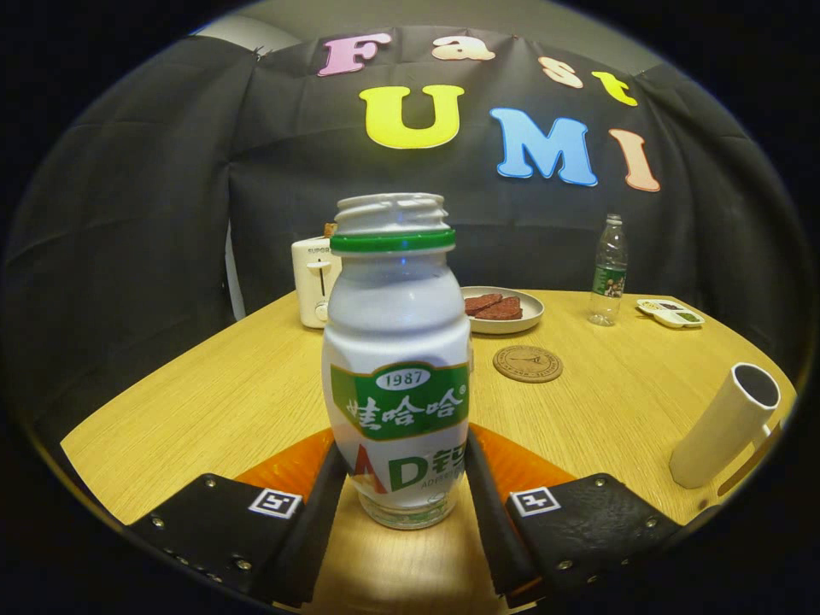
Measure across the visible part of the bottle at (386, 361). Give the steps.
Real size ≈ 5.1 cm
Edge pixels: (321, 361), (471, 361)
Size in pixels = 471 - 321 = 150 px
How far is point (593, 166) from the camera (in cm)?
59.3
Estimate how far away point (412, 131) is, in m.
0.627
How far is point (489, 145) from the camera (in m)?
0.625
